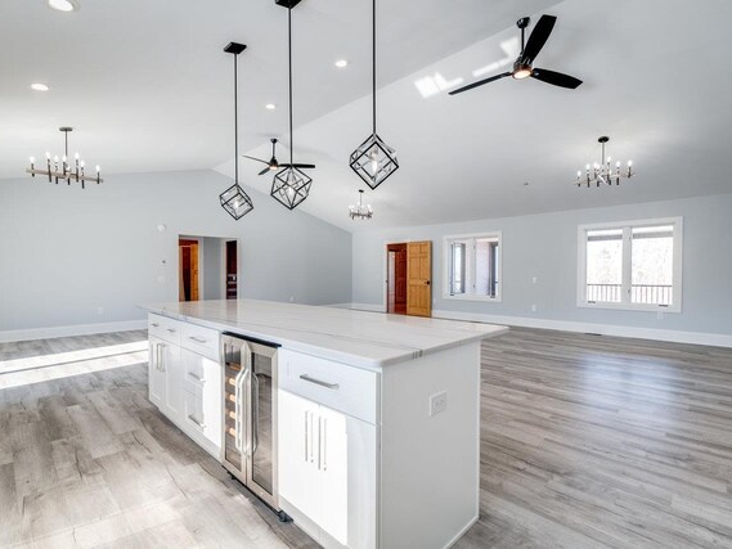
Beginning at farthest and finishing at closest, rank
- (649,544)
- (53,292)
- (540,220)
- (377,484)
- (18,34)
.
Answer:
(540,220) → (53,292) → (18,34) → (649,544) → (377,484)

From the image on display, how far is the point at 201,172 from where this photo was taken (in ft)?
28.0

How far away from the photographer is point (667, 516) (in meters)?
2.03

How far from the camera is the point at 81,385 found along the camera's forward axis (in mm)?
4194

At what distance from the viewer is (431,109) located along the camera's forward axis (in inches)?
206

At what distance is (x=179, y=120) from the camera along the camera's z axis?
4.65 meters

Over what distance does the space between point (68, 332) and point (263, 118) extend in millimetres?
5264

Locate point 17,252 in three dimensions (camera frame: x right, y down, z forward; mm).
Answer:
(-5649, -355, 6447)

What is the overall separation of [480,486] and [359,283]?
30.6ft

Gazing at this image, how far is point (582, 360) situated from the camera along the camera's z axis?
17.3 ft

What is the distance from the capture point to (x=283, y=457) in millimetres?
1894

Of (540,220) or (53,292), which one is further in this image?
(540,220)

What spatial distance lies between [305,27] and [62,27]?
1557 millimetres

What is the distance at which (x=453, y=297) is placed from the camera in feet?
31.3

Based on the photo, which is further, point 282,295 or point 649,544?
point 282,295

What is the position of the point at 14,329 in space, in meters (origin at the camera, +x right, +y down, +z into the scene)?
(-5.72, 0.90, 6.49)

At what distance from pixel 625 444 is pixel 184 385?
122 inches

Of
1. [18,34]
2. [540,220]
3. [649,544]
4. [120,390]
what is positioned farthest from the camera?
[540,220]

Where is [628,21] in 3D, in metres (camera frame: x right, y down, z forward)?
(2.23, -2.16, 3.48)

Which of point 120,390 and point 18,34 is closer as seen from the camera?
point 18,34

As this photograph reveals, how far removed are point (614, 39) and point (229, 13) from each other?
10.9 feet

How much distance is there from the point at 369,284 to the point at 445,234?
8.93ft

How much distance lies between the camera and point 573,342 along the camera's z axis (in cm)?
652
